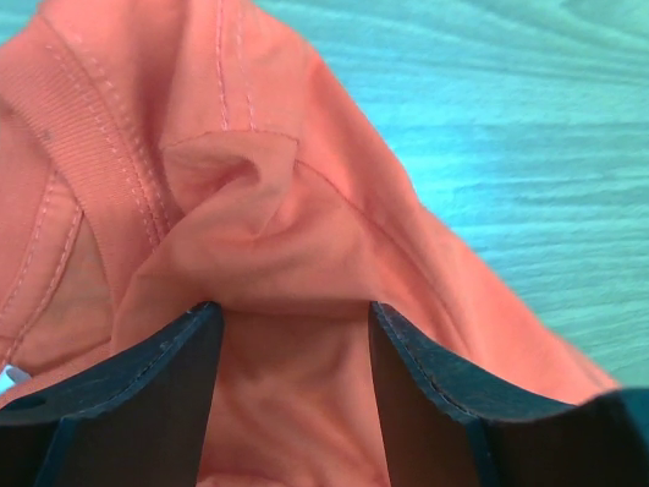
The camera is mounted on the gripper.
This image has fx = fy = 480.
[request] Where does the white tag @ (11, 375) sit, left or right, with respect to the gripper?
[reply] Left
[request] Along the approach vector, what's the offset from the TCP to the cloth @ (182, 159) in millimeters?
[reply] 24 millimetres
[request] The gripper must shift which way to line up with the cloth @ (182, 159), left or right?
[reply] Left
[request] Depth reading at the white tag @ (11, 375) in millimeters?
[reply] 138 millimetres
